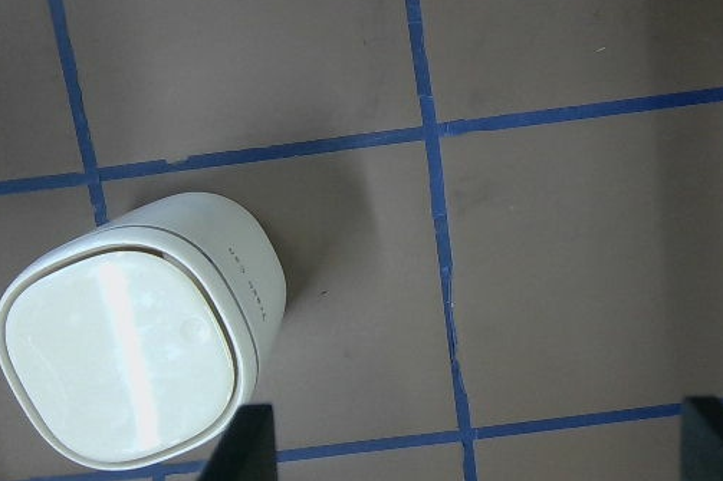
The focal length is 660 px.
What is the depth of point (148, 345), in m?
0.354
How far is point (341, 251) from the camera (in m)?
0.484
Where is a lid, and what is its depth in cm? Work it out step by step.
Location: (120, 352)
Edges: (81, 259), (156, 452)
Apparent size = sqrt((156 - 81)**2 + (452 - 259)**2) = 207 px
True size ~ 11.5 cm
Distance = focal length * true size / apparent size = 660 * 11.5 / 207 = 36.7 cm
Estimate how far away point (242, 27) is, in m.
0.452
